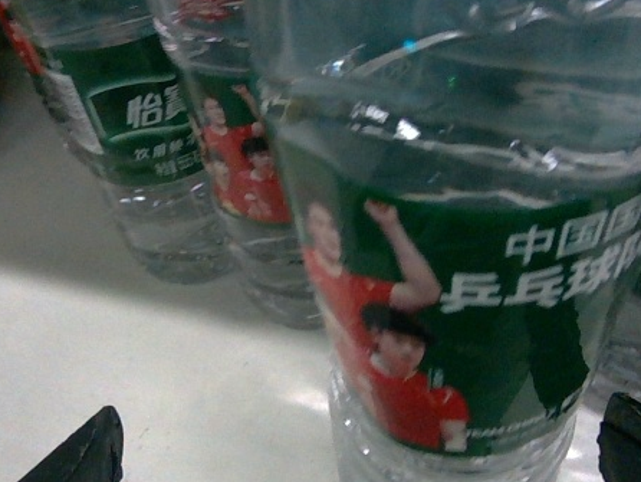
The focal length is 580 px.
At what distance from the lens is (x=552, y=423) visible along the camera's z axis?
100mm

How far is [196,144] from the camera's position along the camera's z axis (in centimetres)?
21.9

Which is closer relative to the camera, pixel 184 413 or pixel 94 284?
pixel 184 413

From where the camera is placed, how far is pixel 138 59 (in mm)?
196

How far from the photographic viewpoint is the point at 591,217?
0.223 ft

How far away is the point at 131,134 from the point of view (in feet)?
0.689

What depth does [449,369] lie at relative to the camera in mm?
82

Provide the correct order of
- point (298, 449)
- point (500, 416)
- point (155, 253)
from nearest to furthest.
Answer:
1. point (500, 416)
2. point (298, 449)
3. point (155, 253)

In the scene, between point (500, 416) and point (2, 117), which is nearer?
point (500, 416)

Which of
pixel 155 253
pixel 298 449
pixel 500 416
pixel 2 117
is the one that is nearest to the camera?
pixel 500 416

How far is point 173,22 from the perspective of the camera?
0.163 metres

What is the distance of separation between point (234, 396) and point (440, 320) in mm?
164

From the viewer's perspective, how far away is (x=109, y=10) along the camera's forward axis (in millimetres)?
190

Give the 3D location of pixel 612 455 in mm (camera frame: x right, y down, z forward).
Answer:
(49, 36, 95)

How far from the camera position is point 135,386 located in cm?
23.2

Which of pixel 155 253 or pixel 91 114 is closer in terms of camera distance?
pixel 91 114

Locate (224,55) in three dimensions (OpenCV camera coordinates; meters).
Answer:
(-0.027, -0.052, 0.166)

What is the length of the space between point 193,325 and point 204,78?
0.122 meters

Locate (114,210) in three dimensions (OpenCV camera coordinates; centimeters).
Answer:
(-8.9, -1.3, 24.5)

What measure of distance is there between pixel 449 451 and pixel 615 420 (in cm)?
2.8
